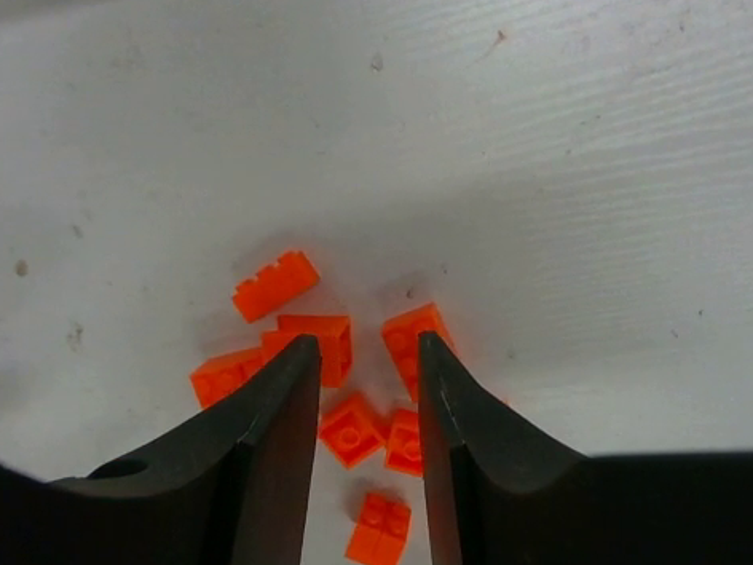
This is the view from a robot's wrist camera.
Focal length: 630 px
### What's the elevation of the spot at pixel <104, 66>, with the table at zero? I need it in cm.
0.0 cm

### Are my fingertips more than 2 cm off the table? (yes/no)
yes

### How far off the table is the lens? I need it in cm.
17.2 cm

